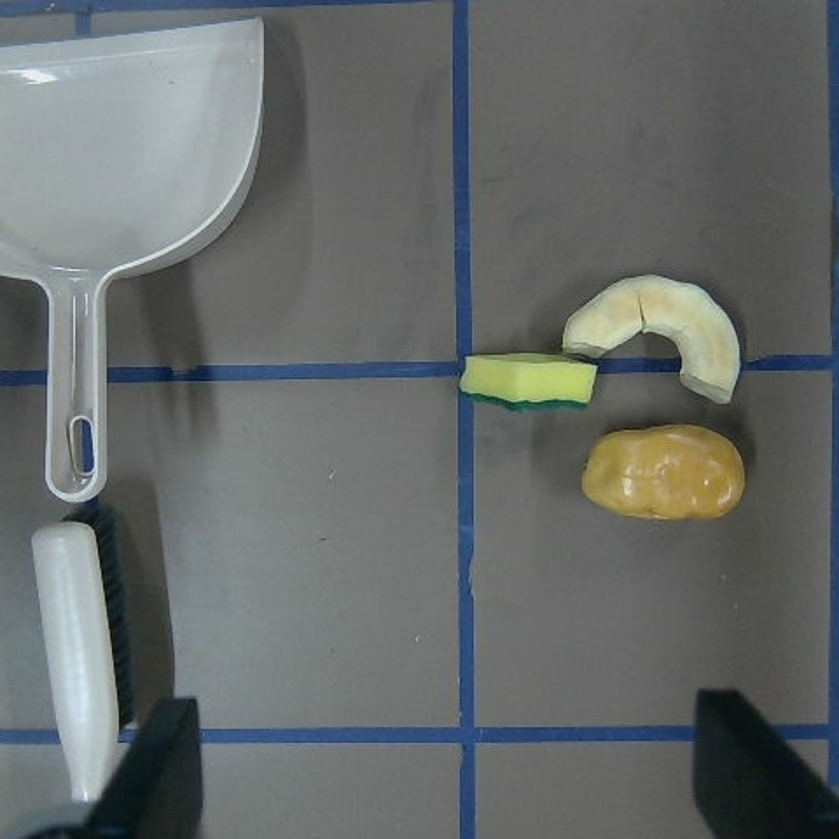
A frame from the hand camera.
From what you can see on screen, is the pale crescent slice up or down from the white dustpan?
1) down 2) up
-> 1
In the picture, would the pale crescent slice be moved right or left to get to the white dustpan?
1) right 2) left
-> 2
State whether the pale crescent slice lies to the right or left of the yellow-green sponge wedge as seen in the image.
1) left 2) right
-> 2
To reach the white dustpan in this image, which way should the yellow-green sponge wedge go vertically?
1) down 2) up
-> 2
